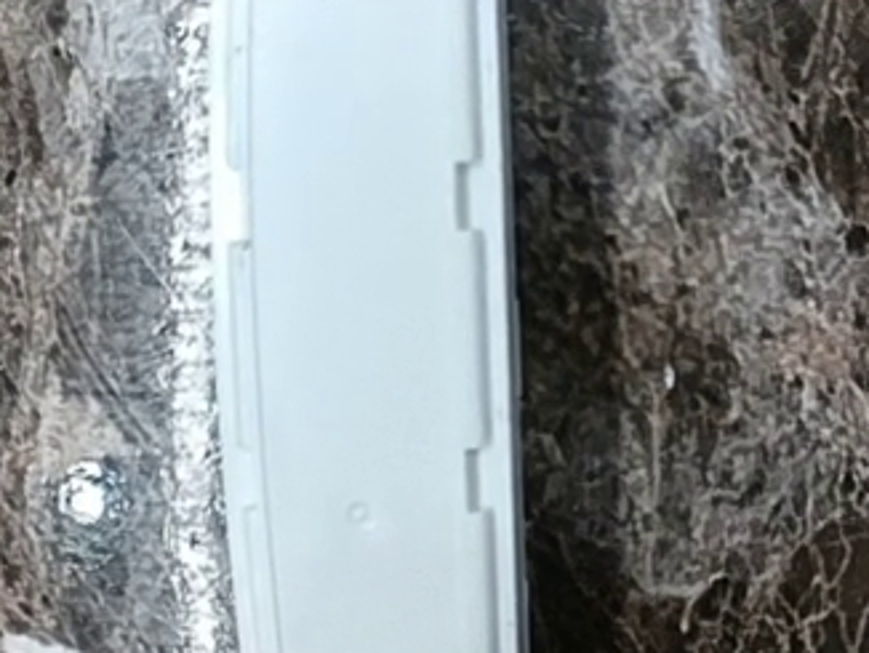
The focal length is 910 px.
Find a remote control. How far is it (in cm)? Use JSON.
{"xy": [361, 281], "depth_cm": 8.4}
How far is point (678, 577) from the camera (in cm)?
10.6
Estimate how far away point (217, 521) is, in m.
0.110
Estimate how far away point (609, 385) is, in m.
0.105
